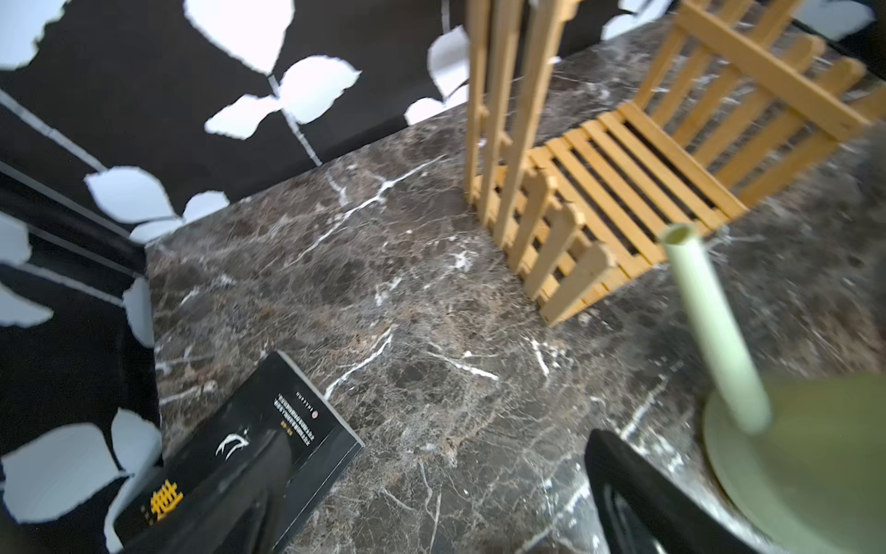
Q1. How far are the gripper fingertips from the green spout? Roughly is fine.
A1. 22 cm.

